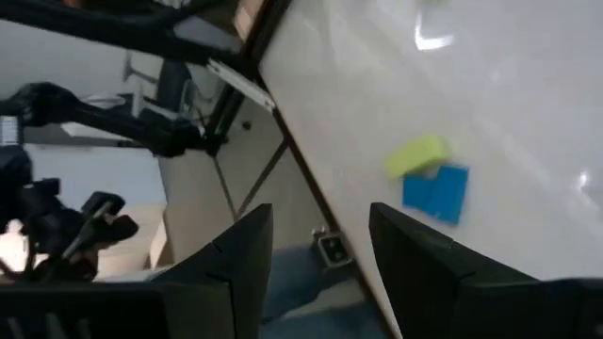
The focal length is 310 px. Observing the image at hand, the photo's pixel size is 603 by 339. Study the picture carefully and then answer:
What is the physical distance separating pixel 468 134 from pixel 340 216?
0.697ft

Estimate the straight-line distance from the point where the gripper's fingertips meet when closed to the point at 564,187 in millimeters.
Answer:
263

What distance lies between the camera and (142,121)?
68.0cm

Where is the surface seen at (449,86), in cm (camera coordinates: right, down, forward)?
(16.7, -9.1, 33.6)

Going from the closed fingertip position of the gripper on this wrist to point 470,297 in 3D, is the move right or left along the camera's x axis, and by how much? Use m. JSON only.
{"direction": "right", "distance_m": 0.021}

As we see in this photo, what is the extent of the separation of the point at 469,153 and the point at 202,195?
3.030 meters

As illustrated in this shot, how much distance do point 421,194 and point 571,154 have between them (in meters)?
0.132

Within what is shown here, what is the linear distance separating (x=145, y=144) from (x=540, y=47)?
710mm

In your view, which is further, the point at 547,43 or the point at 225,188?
the point at 225,188

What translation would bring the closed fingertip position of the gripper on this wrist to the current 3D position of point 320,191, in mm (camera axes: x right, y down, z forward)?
(25, 18, 389)

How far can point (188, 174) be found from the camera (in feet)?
11.201

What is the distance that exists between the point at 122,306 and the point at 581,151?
335 mm

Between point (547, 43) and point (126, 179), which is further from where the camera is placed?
point (126, 179)

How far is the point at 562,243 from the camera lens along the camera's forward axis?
10.22 inches

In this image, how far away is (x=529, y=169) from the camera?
0.914 ft

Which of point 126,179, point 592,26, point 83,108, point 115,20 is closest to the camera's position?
point 592,26

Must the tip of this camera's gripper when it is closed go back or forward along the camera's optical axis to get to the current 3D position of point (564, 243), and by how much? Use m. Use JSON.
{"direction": "forward", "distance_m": 0.149}

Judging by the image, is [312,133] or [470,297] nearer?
[470,297]

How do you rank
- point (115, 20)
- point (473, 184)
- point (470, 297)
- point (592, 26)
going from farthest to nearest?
point (115, 20) → point (473, 184) → point (592, 26) → point (470, 297)

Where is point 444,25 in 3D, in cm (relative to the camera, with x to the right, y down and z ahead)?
(16.4, -16.1, 34.2)

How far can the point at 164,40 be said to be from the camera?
1.748 ft

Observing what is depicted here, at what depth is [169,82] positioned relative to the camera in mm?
2084

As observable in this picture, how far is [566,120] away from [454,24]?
5.93 inches

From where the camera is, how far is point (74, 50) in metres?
2.536

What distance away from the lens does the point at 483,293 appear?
0.174ft

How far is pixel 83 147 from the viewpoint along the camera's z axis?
3.667m

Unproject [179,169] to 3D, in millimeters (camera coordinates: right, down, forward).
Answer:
(-1435, 12, 3685)
